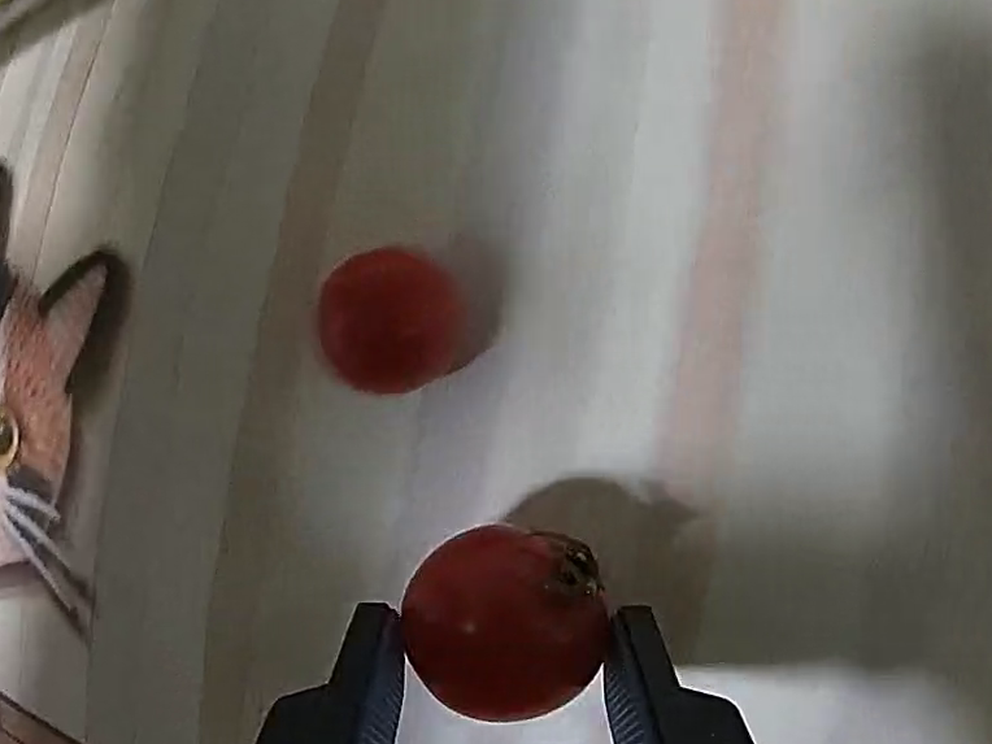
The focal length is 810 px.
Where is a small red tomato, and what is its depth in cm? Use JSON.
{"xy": [504, 640], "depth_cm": 10.7}
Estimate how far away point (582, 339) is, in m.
0.14
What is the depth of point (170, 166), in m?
0.18
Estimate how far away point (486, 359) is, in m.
0.15
